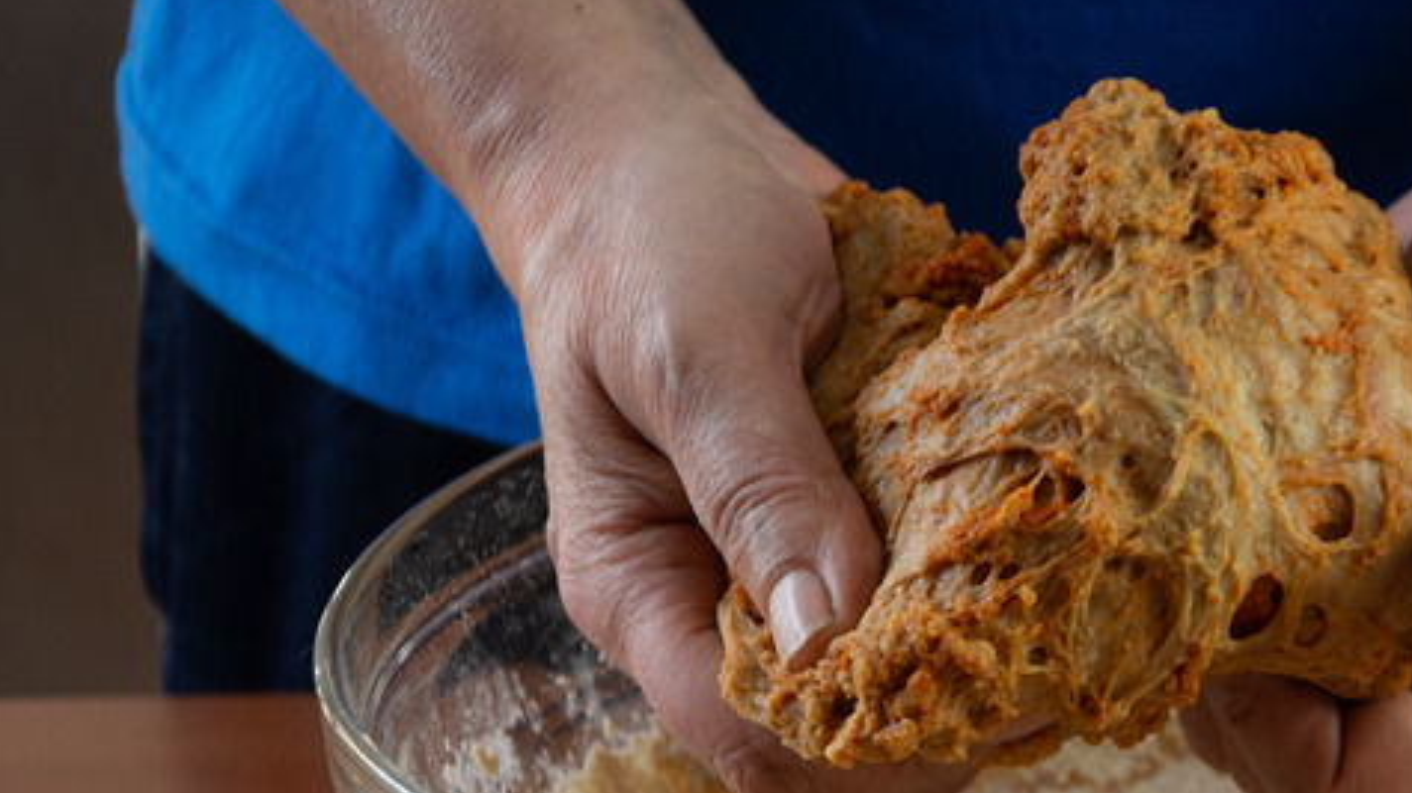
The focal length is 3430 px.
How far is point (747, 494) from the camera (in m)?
0.759
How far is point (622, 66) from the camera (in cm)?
90.0
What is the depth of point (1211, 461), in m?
0.748
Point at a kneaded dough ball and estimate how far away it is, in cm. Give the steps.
Position in the image: (1119, 444)
Endpoints: (786, 735), (1380, 218)
Apparent span = sqrt((1380 - 786)^2 + (735 - 218)^2) = 787 px
Physical span ≈ 17.6 cm
Depth = focal length * physical span / apparent span = 3430 * 17.6 / 787 = 76.7 cm
